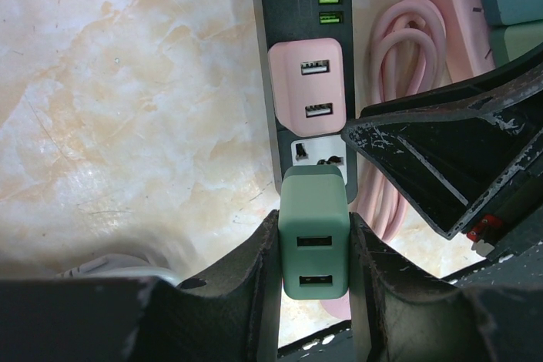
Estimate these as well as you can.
**Question:** If the robot clears objects from right to left in the image, which does it pick first, the black power strip at pixel x=298, y=15 or the pink power strip at pixel x=470, y=62?
Options: the black power strip | the pink power strip
**Answer:** the pink power strip

**Question:** Reading across the image the way English is read, which one comes earlier, the pink power strip at pixel x=470, y=62 or the pink USB charger plug at pixel x=305, y=61?
Options: the pink USB charger plug | the pink power strip
**Answer:** the pink USB charger plug

**Question:** If you set aside whichever of the pink USB charger plug at pixel x=305, y=61 and the pink power strip at pixel x=470, y=62 is farther from the camera, is the pink power strip at pixel x=470, y=62 what remains?
Options: no | yes
**Answer:** no

**Question:** If the camera moved only as far as the pink power strip at pixel x=470, y=62 is away, would it still fall short of the pink USB charger plug at pixel x=305, y=61?
Options: yes | no
**Answer:** no

